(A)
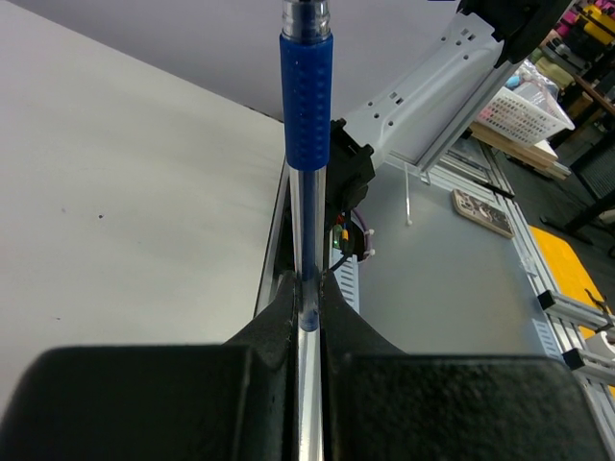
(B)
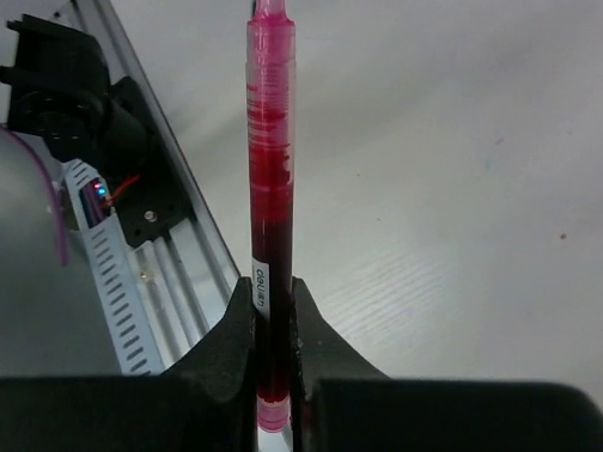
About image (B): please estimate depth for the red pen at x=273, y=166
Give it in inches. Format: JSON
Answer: {"answer_in": 3.7}
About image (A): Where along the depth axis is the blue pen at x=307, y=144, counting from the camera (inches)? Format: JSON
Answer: {"answer_in": 3.4}
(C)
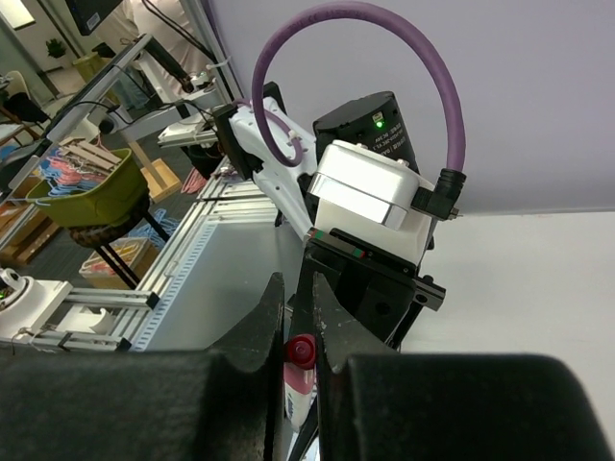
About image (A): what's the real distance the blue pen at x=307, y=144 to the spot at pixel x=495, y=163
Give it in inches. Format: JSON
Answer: {"answer_in": 42.8}
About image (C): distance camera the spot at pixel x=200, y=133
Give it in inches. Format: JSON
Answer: {"answer_in": 50.6}
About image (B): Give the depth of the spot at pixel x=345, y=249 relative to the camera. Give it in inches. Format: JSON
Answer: {"answer_in": 14.0}
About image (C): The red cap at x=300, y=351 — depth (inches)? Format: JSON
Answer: {"answer_in": 4.1}
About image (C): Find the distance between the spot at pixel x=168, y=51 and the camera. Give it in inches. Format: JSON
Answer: {"answer_in": 48.5}
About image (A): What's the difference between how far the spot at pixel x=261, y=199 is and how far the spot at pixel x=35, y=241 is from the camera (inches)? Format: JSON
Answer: {"answer_in": 7.1}
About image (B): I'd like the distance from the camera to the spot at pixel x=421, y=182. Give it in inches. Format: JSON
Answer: {"answer_in": 13.9}
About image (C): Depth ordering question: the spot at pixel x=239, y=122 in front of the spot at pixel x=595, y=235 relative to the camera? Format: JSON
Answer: {"answer": true}
